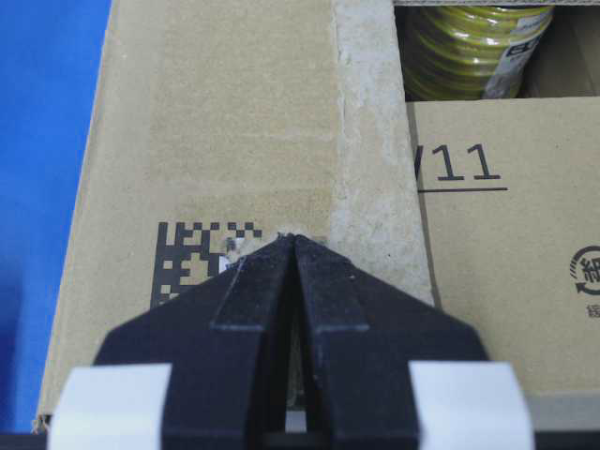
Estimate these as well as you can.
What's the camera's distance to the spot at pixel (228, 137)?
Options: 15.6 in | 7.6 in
7.6 in

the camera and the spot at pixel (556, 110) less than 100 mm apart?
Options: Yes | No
No

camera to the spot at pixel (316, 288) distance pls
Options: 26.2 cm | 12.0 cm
12.0 cm

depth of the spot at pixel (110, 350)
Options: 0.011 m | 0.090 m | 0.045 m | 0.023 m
0.090 m

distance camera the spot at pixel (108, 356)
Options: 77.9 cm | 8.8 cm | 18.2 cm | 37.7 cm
8.8 cm

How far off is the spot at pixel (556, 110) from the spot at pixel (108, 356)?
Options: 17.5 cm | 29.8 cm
17.5 cm

